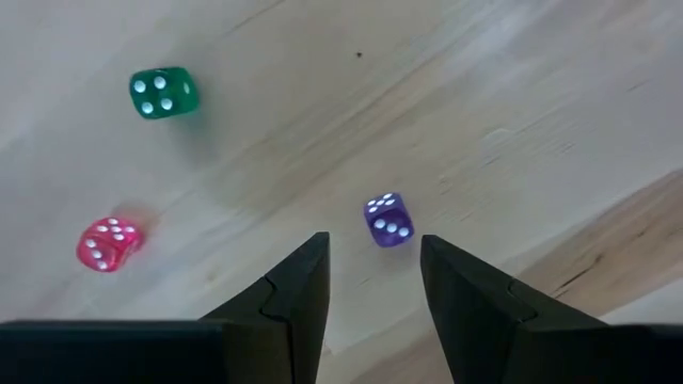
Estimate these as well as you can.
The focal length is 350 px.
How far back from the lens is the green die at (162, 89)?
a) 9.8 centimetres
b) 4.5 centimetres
a) 9.8 centimetres
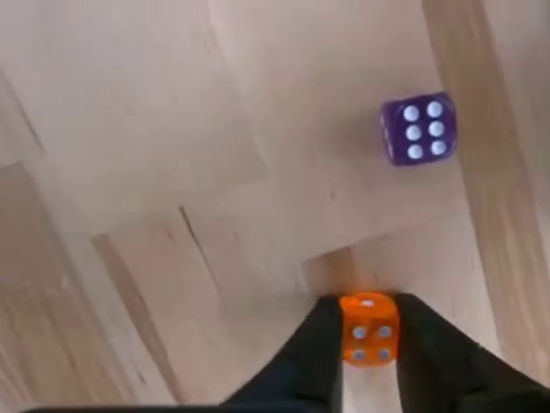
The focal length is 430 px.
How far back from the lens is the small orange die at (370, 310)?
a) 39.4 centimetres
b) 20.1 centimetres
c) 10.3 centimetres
c) 10.3 centimetres
